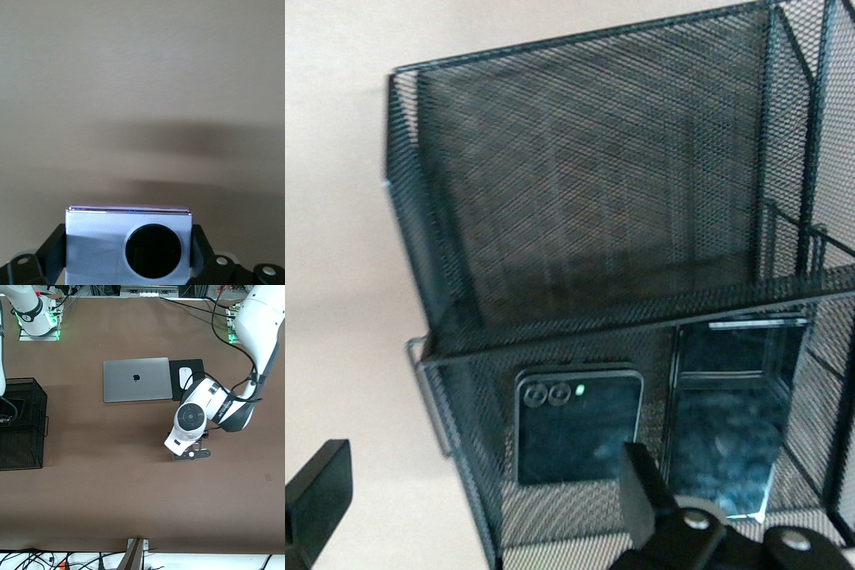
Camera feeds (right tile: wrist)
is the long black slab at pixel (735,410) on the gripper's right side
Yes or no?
yes

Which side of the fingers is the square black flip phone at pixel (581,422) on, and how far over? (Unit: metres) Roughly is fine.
Close to 0.05m right.

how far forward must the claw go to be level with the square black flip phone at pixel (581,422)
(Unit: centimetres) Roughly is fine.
Close to 10cm.

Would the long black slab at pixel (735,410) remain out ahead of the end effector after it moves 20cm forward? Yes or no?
no

